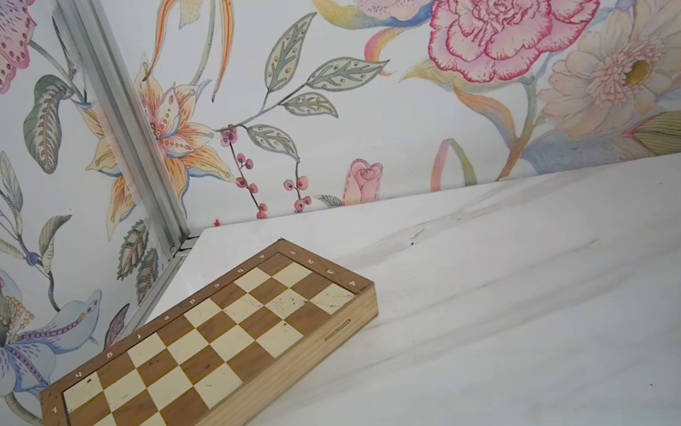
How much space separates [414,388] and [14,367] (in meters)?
0.333

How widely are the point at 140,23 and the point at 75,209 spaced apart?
0.219m

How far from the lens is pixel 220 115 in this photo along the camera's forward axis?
489 mm

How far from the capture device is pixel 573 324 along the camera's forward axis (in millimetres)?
281

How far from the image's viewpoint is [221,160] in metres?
0.513

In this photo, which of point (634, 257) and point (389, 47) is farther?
point (389, 47)

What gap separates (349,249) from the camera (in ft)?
1.319

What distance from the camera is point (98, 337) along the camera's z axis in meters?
0.385

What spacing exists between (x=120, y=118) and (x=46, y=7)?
12.5 centimetres

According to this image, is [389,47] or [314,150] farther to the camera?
[314,150]

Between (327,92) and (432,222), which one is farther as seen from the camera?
(327,92)

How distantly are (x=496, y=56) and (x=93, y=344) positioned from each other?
1.705ft

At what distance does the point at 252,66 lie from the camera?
46.5 centimetres

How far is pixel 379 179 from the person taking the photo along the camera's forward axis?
0.519 meters

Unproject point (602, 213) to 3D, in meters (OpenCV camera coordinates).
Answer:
(0.215, 0.004, 0.384)

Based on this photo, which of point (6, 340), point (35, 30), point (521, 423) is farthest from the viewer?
point (35, 30)

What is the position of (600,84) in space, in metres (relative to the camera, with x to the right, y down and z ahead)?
(0.256, -0.119, 0.474)

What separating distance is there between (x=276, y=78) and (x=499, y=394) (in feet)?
1.239

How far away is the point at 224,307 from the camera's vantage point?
11.83 inches

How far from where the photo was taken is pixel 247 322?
280 mm

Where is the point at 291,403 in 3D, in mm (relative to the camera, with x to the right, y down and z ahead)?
(-33, 119, 250)

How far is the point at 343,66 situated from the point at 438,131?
0.131 m

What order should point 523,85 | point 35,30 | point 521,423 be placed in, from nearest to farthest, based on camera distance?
1. point 521,423
2. point 35,30
3. point 523,85
